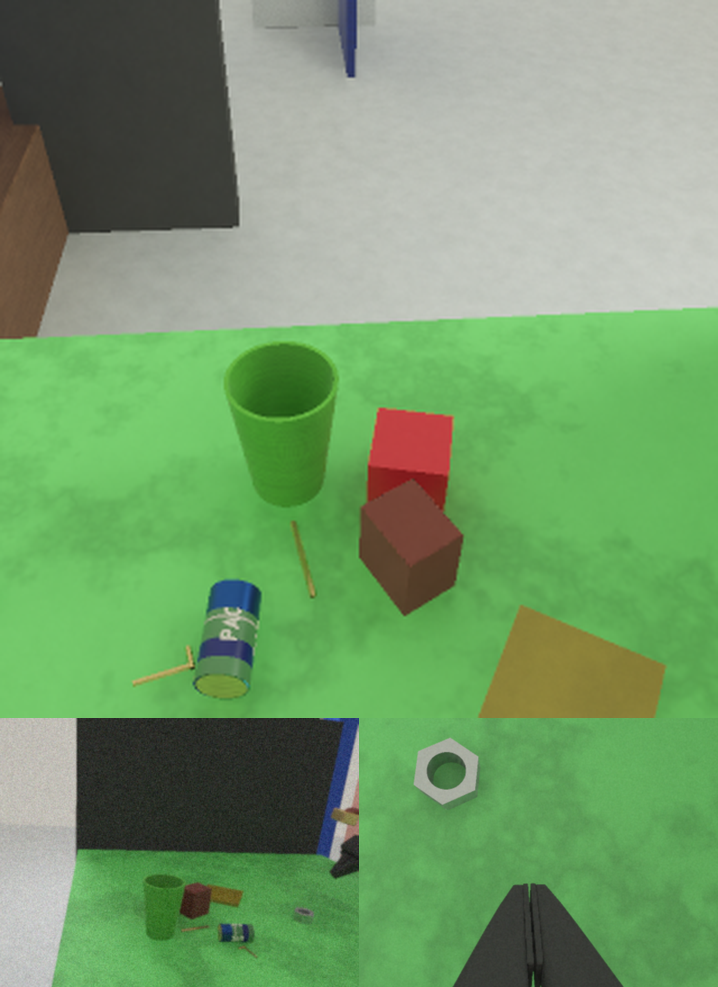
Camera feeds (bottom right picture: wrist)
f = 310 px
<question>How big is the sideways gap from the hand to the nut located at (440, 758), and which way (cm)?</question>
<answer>Left by 5.2 centimeters.</answer>
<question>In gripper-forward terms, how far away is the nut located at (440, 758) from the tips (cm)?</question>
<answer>~11.5 centimeters.</answer>
